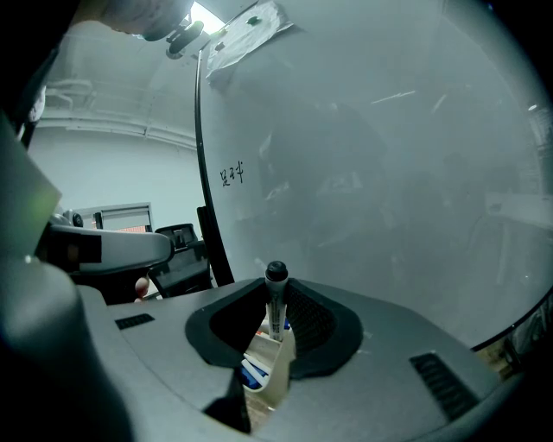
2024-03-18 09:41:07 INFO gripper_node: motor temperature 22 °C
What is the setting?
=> It is an indoor room with white walls, seen from close to a large upright board.
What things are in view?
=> Whiteboard, markers, pale container, sheet at the board's top, gripper
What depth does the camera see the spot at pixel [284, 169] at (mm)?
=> 132 mm
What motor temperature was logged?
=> The logged motor temperature was 22 °C.
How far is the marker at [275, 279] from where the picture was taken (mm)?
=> 93 mm
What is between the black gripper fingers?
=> A marker with a black cap
